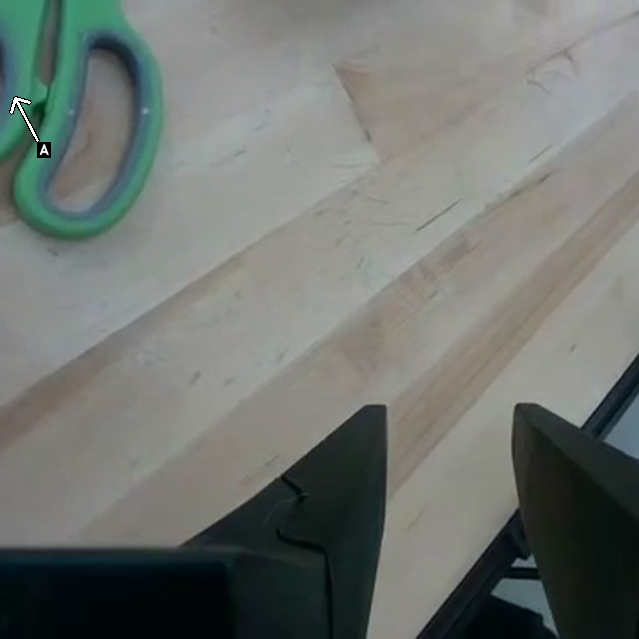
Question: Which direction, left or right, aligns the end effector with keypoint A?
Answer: Left.

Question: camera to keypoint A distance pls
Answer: About 6.6 inches.

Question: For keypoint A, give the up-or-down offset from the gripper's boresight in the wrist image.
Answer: Up: 2.4 inches.

